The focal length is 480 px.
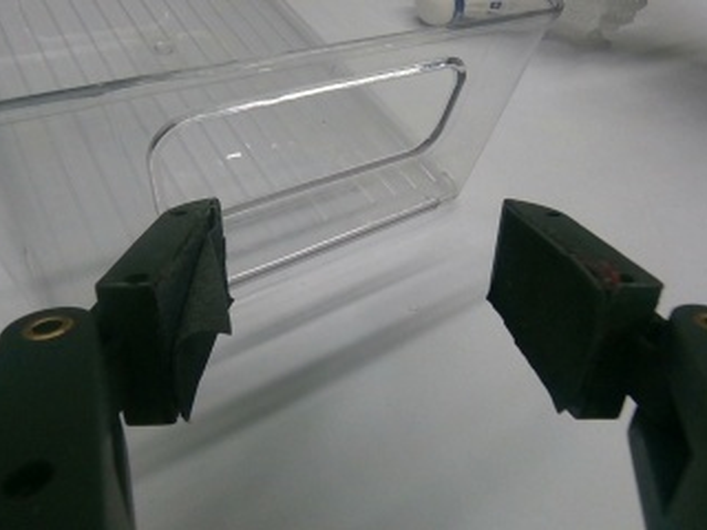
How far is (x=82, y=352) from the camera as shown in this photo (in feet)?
0.216

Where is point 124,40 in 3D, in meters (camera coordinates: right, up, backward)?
(-0.104, 0.102, -0.214)

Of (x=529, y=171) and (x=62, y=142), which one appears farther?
(x=529, y=171)

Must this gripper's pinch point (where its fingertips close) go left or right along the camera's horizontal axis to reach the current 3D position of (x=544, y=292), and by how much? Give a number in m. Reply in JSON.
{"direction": "right", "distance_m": 0.035}

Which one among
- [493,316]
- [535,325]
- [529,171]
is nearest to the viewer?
[535,325]

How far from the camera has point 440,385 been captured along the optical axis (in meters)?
0.149

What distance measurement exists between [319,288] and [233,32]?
0.498 ft

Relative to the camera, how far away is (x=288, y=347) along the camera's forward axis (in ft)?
0.481

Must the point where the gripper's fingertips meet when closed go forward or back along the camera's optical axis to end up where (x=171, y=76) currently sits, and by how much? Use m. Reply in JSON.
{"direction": "back", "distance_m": 0.023}

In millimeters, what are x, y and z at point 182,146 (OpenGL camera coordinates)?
(-66, 46, -183)

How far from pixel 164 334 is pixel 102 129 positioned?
0.040m

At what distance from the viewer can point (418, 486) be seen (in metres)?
0.131

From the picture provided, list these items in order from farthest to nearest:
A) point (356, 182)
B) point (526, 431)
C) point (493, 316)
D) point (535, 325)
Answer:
point (356, 182)
point (493, 316)
point (526, 431)
point (535, 325)

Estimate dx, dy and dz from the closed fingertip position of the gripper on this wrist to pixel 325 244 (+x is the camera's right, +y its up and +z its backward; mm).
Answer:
(-11, 3, -63)

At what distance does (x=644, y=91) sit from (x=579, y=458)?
0.233 m

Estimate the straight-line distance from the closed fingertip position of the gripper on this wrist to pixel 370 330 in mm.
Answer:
54

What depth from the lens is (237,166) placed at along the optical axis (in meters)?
0.183

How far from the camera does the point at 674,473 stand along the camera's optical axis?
0.067 m

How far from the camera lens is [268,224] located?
0.171 meters

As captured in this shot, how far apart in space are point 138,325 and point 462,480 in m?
0.102

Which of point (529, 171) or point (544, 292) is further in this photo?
point (529, 171)

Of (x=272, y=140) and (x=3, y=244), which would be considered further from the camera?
(x=272, y=140)

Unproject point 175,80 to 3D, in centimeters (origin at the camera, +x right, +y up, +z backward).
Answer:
(-3.2, 3.3, -8.5)

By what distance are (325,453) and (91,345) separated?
8.1 centimetres

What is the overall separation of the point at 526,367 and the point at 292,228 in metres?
0.093

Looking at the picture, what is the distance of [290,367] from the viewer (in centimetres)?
14.3

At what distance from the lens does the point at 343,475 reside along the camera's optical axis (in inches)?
5.06
